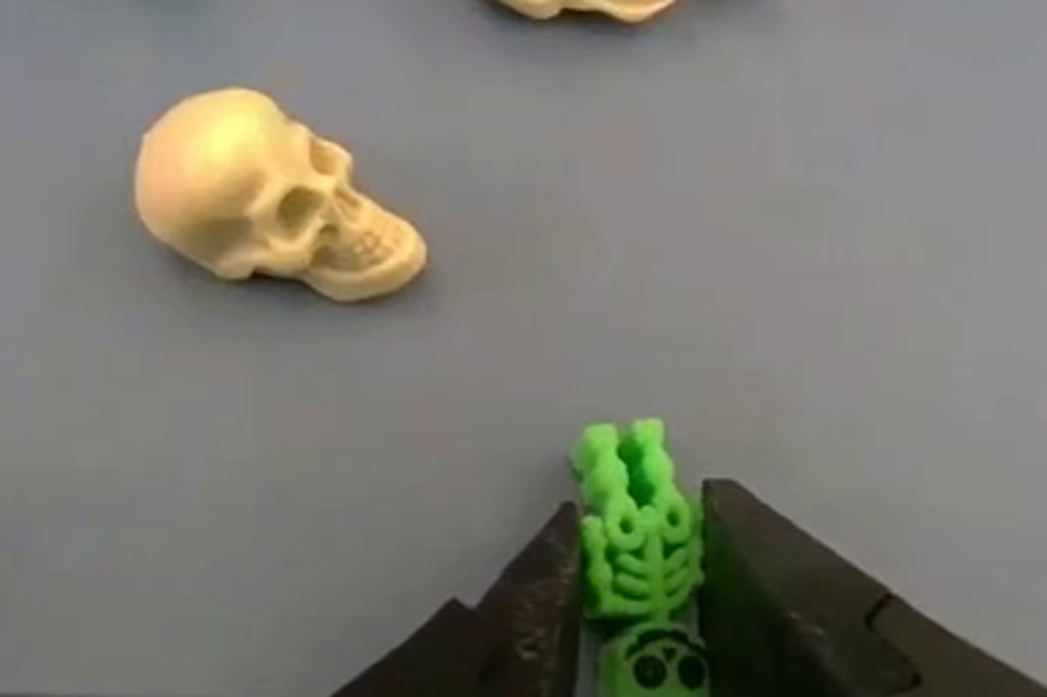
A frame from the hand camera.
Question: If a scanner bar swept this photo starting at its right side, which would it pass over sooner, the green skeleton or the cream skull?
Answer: The green skeleton.

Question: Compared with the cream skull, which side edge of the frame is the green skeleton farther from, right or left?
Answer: Left.

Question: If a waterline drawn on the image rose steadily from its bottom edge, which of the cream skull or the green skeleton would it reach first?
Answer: The green skeleton.

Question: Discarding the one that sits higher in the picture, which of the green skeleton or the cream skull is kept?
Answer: The green skeleton.

